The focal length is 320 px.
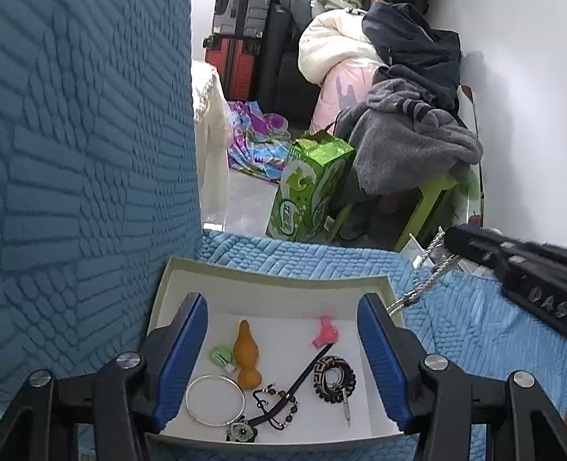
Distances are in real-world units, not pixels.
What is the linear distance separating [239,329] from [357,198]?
664 mm

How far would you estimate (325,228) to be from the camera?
1128 mm

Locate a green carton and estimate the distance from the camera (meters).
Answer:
(312, 187), 0.851 meters

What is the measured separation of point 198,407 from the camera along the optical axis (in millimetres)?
302

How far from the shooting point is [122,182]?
19.6cm

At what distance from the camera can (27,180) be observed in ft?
0.329

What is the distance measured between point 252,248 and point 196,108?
0.279 meters

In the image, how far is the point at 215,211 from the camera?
2.990 ft

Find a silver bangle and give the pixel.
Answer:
[215, 400]

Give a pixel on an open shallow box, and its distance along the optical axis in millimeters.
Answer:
(264, 285), 332 millimeters

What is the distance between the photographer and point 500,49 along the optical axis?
75.8cm

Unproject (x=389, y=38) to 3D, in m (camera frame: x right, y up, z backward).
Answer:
(0.350, 0.629, -0.867)

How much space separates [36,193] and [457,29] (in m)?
1.444

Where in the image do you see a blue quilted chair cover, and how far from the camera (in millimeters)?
(26,109), 91 millimeters

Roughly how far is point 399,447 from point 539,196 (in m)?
0.736

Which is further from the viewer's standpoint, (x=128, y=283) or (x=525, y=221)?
(x=525, y=221)

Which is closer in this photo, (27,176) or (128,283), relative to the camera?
(27,176)

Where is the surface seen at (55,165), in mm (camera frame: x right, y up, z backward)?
(-109, 30, -121)

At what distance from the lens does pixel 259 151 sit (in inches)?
51.78

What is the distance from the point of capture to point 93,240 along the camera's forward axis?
0.166m

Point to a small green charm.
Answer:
(222, 355)

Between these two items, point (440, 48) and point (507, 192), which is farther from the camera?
point (440, 48)

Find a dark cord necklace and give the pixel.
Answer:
(280, 404)
